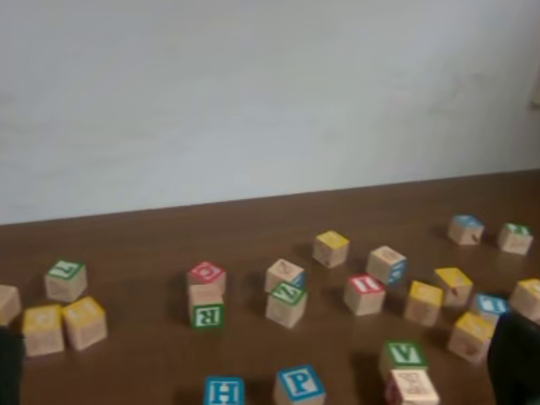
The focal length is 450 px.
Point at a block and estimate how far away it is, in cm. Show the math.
Location: (300, 394)
Opposite edges: (274, 400), (324, 388)
Span in pixels = √((324 − 274)² + (400 − 388)²) = 51 px
Physical span ≈ 4.4 cm
Distance from the camera = focal length × physical span ÷ span in pixels = 450 × 4.4 ÷ 51 = 38.8 cm
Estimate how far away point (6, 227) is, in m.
0.594
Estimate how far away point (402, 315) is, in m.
0.495
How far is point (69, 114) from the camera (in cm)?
56.1
